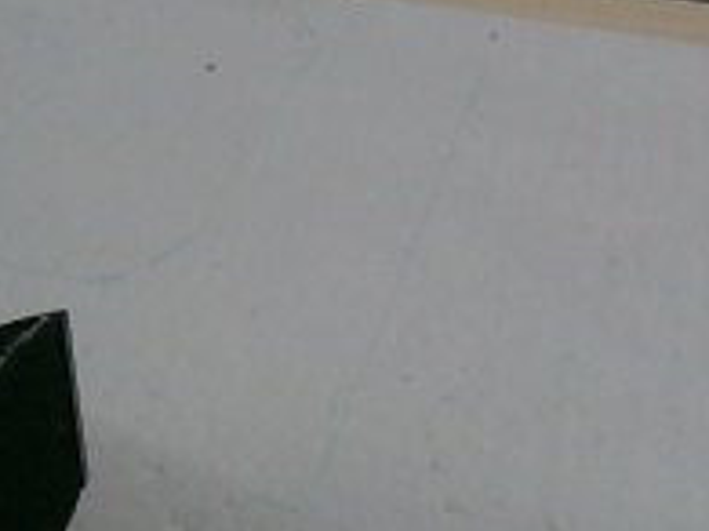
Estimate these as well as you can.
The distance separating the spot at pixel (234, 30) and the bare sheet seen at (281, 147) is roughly 89 millimeters.
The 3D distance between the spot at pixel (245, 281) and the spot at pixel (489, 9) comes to 205 millimeters.
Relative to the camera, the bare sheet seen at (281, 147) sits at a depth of 292 millimeters.
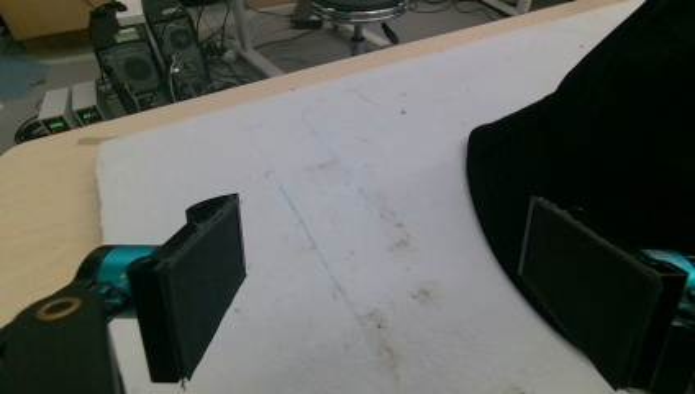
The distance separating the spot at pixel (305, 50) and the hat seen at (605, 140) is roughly 1838 millimeters.
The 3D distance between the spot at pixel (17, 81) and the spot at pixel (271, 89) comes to 1975 millimeters.
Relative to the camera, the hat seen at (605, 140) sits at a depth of 202 millimeters.
